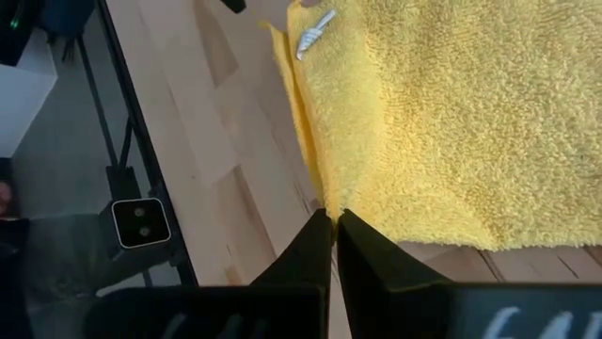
From the lens, the spot at pixel [128, 246] is about 24.3 centimeters away.
Judging by eye, the spot at pixel [522, 136] is 14.2 centimeters from the camera.
Checking the spot at pixel [553, 170] against the spot at pixel [177, 103], the one with less depth is the spot at pixel [553, 170].
As for the spot at pixel [572, 133] and the spot at pixel [385, 126], the farther away is the spot at pixel [385, 126].
The scene depth at the spot at pixel [581, 209] is 13.2 centimeters.
The real-world distance between the spot at pixel [572, 133] and the spot at pixel [177, 103] is approximately 28.5 centimeters.
